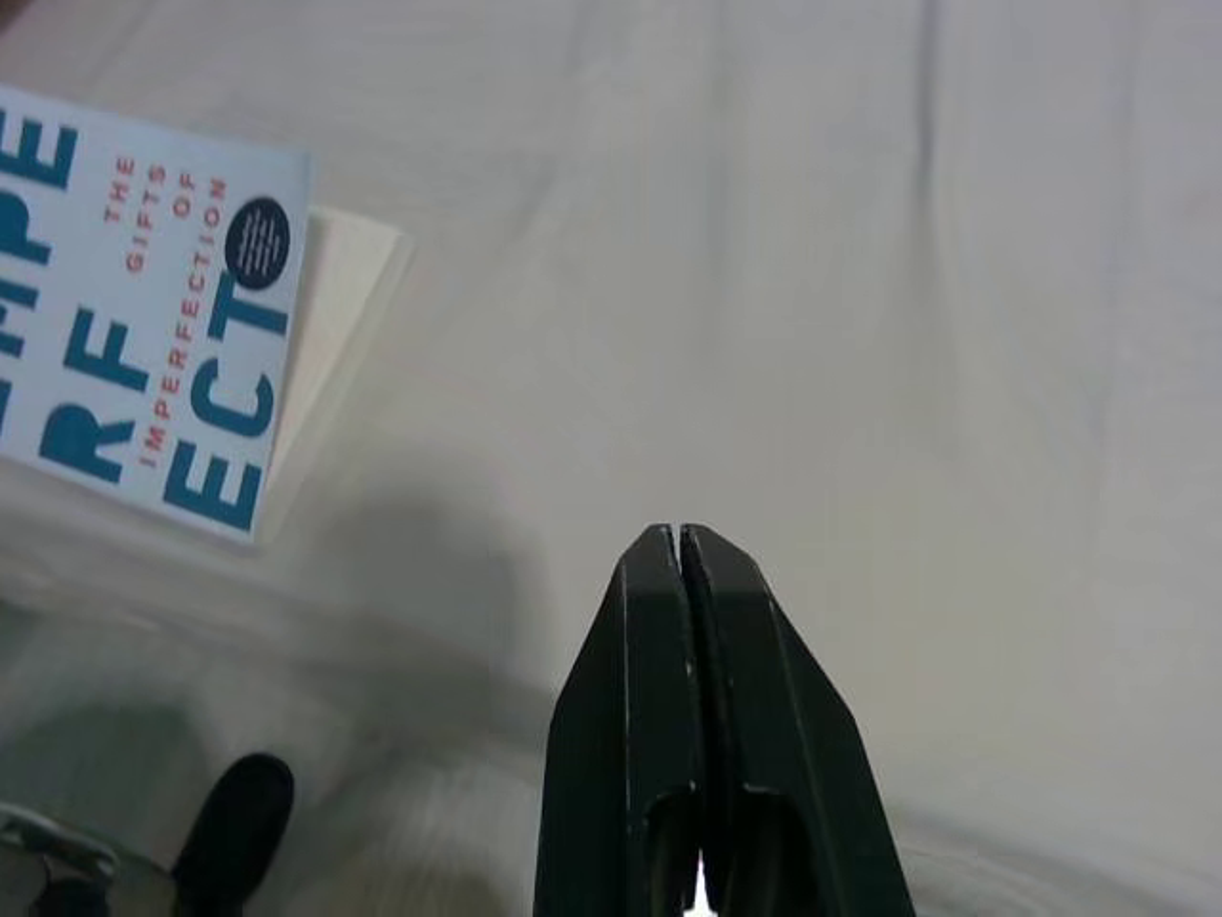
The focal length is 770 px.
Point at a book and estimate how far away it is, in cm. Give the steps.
Pixel: (155, 239)
Edge pixels: (103, 493), (159, 128)
Span in the image = sqrt((159 - 103)^2 + (493 - 128)^2) = 369 px
Physical span ≈ 14.9 cm
Distance = focal length * physical span / span in the image = 770 * 14.9 / 369 = 31.1 cm
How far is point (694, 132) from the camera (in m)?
0.375
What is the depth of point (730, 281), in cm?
34.1
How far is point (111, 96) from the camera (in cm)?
39.2
